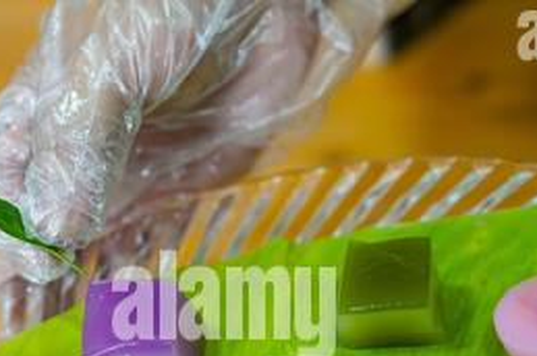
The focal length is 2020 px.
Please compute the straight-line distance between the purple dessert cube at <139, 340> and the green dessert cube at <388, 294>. 7.3 cm
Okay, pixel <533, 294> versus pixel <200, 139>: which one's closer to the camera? pixel <533, 294>
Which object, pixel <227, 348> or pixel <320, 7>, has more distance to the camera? pixel <320, 7>
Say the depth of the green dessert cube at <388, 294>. 58.3 cm
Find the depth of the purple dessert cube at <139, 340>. 58.4 cm
